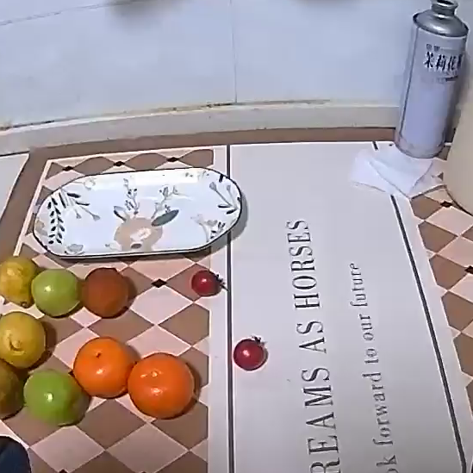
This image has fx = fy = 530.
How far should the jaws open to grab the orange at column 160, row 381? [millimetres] My estimate is 67 millimetres.
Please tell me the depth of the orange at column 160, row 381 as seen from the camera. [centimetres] Around 50 centimetres.
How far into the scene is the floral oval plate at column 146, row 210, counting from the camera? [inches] 28 inches or so.
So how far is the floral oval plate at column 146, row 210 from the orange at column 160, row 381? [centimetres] Around 29 centimetres.
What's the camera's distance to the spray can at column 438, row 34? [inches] 25 inches, roughly.
